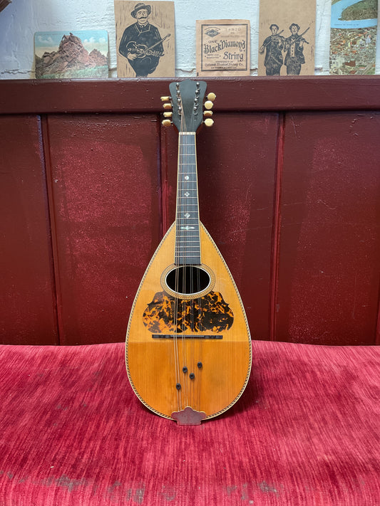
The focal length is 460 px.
the postcard with rocky landscape at <71, 54> span	5.6 inches
width (the mandolin at <188, 299>)	6.9 inches
bigger one among the mandolin at <188, 299> and the mandolin bridge	the mandolin
farther target (the postcard with rocky landscape at <71, 54>, the mandolin at <188, 299>)	the postcard with rocky landscape
the mandolin bridge range from camera	30.2 inches
